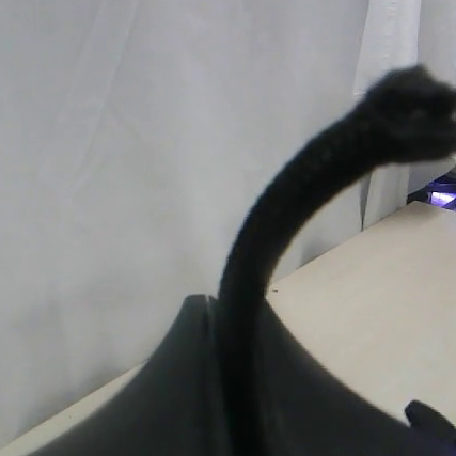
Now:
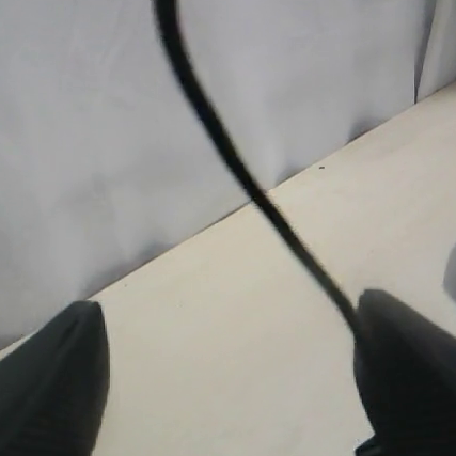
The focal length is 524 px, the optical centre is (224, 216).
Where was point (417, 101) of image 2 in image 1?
[363, 229]
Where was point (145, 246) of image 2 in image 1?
[94, 371]
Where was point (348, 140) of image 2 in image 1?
[300, 265]
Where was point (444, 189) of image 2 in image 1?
[390, 317]
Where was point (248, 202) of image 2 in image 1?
hidden
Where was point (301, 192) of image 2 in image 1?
hidden
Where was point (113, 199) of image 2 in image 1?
[65, 324]
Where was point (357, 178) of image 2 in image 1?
[308, 303]
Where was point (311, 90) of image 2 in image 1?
hidden
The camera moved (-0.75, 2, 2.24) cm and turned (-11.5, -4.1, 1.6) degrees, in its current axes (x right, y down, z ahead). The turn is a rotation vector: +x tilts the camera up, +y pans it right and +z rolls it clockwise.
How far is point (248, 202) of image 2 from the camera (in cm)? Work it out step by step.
Match in image 1: hidden, so can't triangulate
Estimated depth ≈ 66.4 cm
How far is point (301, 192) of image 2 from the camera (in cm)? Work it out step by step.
Match in image 1: hidden, so can't triangulate
Estimated depth ≈ 67.2 cm
